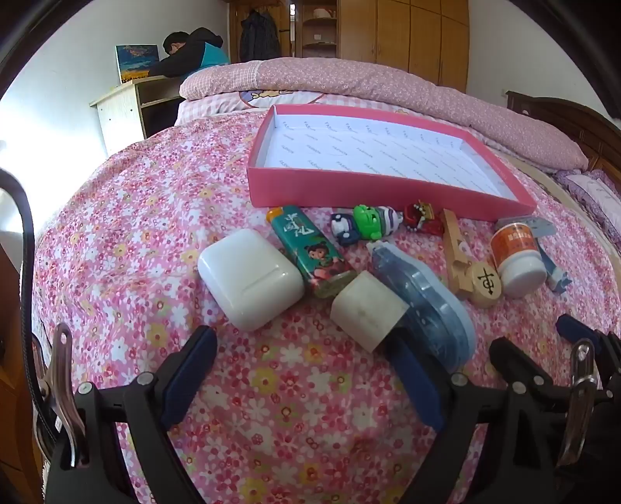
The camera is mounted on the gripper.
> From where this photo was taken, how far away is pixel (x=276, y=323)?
11.6cm
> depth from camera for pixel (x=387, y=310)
9.7cm
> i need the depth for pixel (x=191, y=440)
7.8cm
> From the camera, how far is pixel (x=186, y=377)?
7.7cm
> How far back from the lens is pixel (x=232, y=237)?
12.7cm
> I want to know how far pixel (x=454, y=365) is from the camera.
8.4cm
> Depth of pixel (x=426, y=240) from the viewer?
15.1cm
